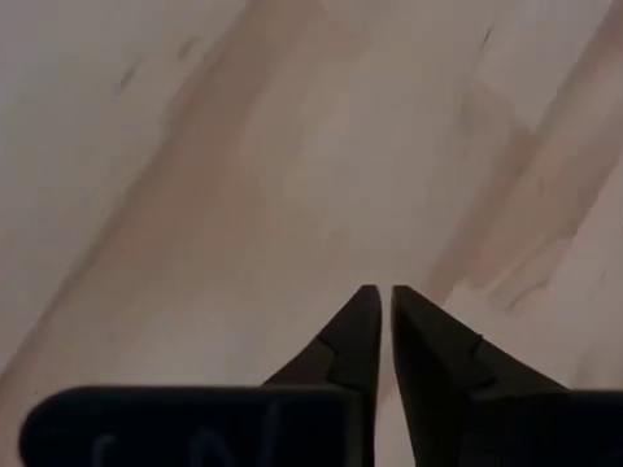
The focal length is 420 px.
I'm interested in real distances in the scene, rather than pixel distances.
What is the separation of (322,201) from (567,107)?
0.437ft

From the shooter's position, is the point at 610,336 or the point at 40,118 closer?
the point at 40,118

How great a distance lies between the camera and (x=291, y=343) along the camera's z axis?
0.178m

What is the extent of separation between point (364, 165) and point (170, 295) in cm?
9.3

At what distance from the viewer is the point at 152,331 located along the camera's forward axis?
166mm

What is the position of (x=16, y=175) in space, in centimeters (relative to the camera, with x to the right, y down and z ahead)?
(-9.9, -2.0, 15.2)

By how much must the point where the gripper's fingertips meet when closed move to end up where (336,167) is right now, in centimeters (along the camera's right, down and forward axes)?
(-1.0, -4.7, 6.7)

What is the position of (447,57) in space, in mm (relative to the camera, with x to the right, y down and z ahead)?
(60, -78, 181)

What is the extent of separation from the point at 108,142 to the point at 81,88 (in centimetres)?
1.9

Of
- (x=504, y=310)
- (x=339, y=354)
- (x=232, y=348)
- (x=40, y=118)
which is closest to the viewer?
(x=339, y=354)

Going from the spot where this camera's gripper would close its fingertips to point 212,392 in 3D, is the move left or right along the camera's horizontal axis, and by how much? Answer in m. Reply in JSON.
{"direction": "left", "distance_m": 0.029}

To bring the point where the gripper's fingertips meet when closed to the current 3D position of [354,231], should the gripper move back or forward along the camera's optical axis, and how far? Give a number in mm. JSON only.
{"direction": "forward", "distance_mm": 72}

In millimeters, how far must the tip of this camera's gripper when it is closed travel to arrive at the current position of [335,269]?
72

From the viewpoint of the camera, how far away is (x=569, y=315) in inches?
8.19

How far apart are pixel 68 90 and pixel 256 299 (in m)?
0.100

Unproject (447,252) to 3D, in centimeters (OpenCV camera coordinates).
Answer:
(6.3, 0.9, 19.0)

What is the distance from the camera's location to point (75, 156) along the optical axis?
15.5 centimetres

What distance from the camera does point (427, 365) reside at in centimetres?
7.3

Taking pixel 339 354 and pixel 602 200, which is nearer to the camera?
pixel 339 354

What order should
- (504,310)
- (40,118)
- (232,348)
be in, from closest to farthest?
(40,118) → (232,348) → (504,310)

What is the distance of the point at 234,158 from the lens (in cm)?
16.6

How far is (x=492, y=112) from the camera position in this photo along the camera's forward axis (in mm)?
188

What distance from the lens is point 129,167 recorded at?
0.521 ft

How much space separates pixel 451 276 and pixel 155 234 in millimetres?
128

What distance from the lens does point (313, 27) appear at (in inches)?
6.61

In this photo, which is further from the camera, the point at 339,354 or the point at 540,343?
the point at 540,343

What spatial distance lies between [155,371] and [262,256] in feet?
0.198
